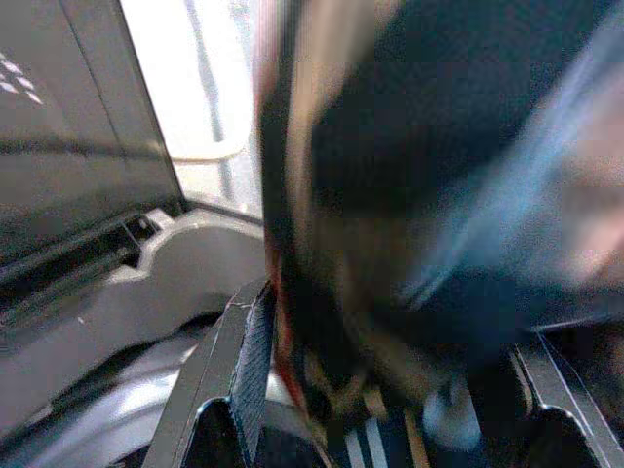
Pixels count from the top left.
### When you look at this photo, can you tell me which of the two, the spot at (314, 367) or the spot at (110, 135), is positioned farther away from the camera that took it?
The spot at (110, 135).

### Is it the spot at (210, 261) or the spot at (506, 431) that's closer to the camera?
The spot at (506, 431).

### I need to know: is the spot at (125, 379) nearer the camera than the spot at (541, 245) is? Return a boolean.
False

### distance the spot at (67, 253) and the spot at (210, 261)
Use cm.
Around 9.9 cm.

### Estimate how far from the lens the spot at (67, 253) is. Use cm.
Around 28.0 cm.

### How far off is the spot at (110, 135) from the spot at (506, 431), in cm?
Around 31.6 cm.

